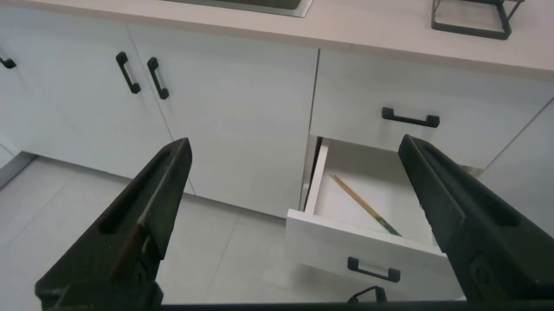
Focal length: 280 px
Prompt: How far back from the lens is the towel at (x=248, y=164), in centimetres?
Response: not in view

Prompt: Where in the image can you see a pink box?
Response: pink box not found

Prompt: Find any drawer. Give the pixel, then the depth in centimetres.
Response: (x=363, y=246), 53.8 cm

